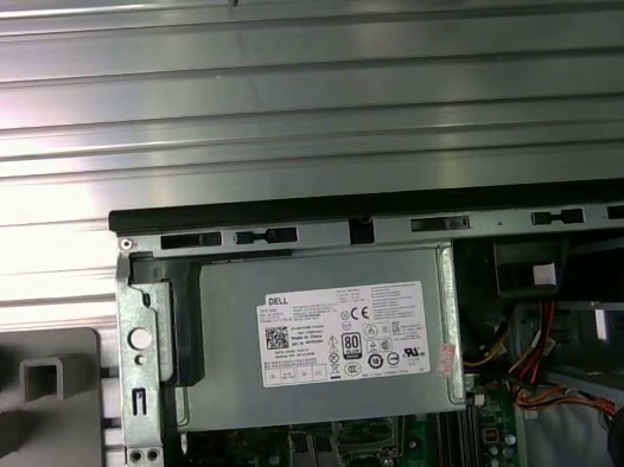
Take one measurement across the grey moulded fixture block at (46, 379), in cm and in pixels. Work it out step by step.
True span ≈ 5.1 cm
Endpoints: (20, 382), (91, 374)
Span in the image = √((91 - 20)² + (382 - 374)²) = 71 px
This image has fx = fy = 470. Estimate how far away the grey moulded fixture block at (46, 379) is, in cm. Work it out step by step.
Depth = focal length · true span / span in the image = 470 · 5.1 / 71 = 33.8 cm
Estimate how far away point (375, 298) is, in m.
0.22
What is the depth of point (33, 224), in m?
0.38
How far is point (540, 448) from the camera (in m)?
0.37
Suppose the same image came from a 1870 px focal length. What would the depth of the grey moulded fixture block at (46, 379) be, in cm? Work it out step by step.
Depth = focal length · true span / span in the image = 1870 · 5.1 / 71 = 134.3 cm
